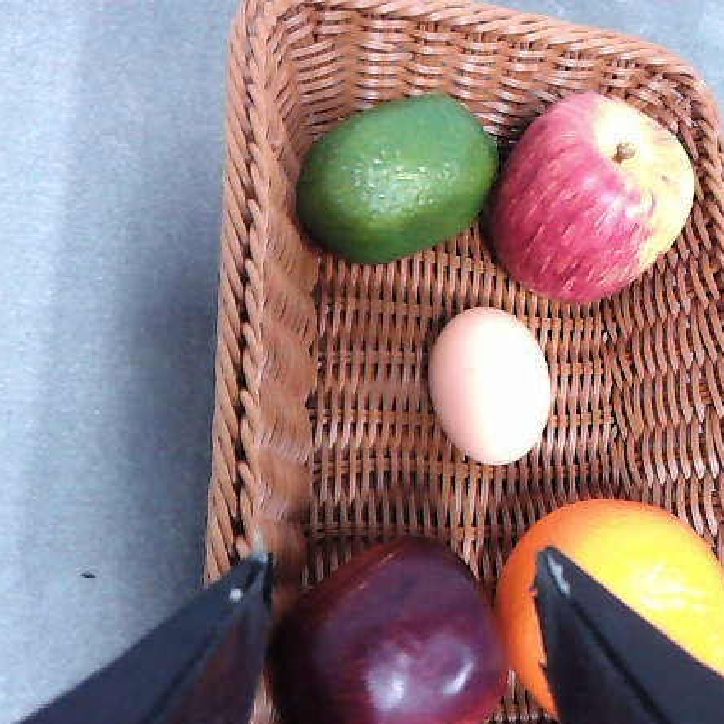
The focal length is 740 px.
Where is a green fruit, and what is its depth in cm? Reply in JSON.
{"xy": [399, 176], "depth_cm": 25.7}
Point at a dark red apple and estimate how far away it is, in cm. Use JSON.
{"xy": [388, 655], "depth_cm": 20.2}
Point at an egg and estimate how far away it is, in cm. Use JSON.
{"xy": [486, 370], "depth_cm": 26.1}
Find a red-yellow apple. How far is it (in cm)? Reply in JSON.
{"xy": [593, 196], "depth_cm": 25.9}
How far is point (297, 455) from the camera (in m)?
0.257
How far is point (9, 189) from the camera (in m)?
0.284
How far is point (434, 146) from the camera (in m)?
0.262
